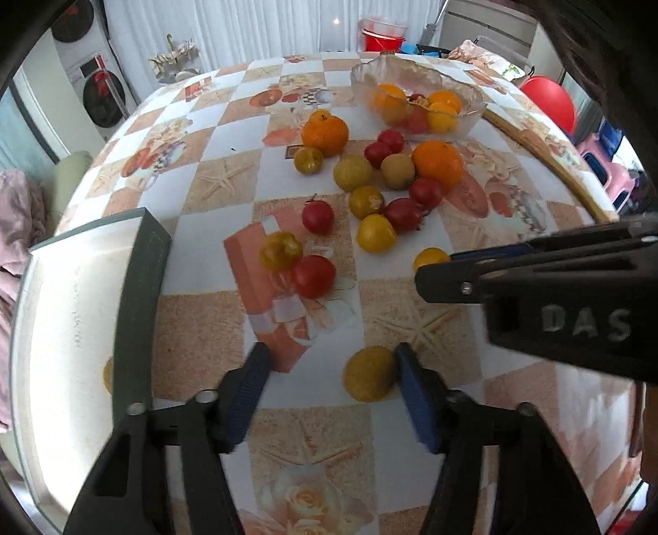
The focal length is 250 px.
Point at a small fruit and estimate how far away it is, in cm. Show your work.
Pixel: (375, 235)
Edge pixels: (361, 221), (389, 248)
Apparent span = √((389 - 361)² + (248 - 221)²) = 39 px
True span ≈ 2.1 cm
Distance from the camera = focal length · true span / apparent span = 250 · 2.1 / 39 = 13.5 cm
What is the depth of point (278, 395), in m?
0.12
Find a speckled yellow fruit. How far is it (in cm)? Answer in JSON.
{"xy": [369, 372], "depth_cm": 10.5}
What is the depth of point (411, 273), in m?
0.14
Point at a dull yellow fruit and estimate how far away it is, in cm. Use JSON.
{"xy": [398, 170], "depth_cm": 15.4}
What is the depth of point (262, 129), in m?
0.21
